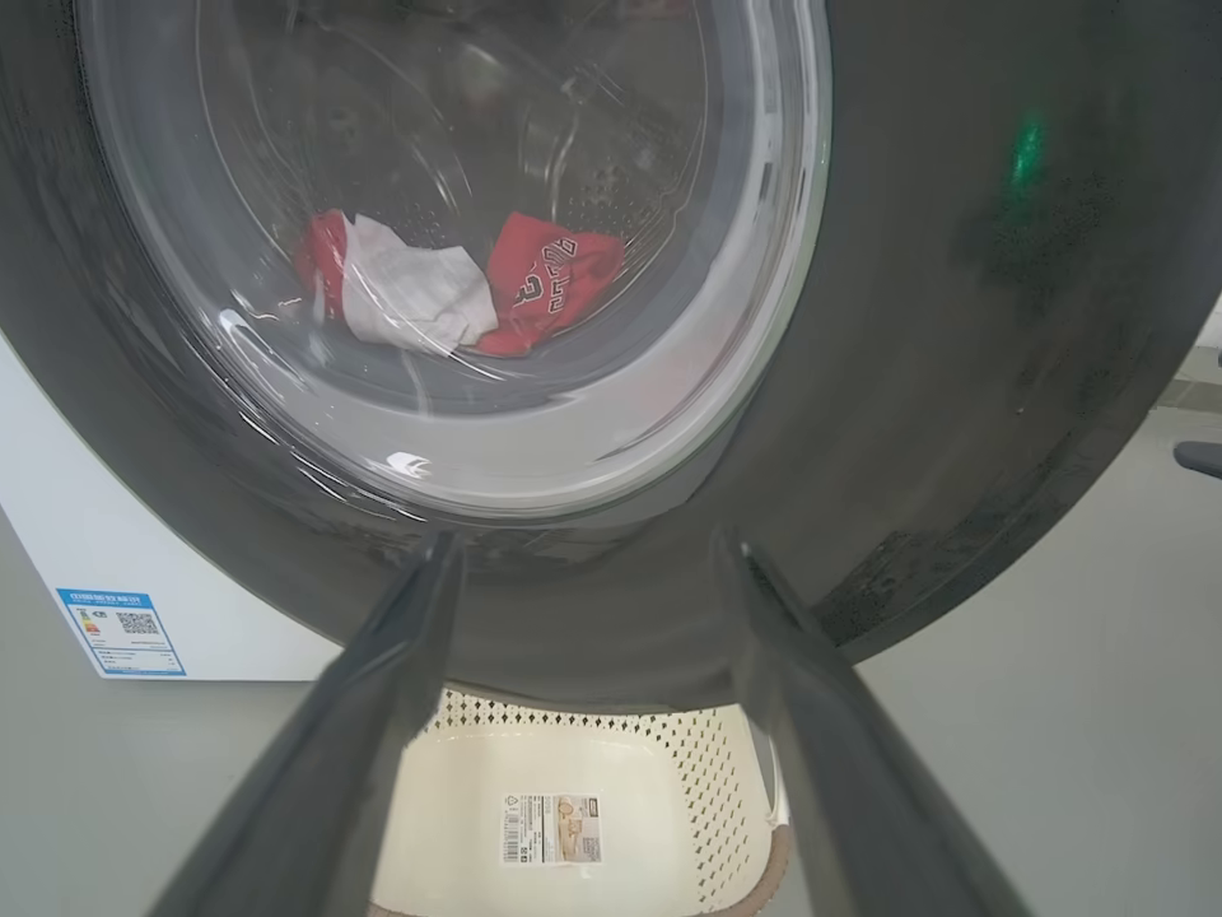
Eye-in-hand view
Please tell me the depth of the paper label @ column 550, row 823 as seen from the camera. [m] Approximately 0.519 m
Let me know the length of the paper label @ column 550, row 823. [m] Approximately 0.081 m
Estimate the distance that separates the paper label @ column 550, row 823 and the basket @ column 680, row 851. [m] Approximately 0.110 m
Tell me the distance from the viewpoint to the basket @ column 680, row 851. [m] Approximately 0.510 m
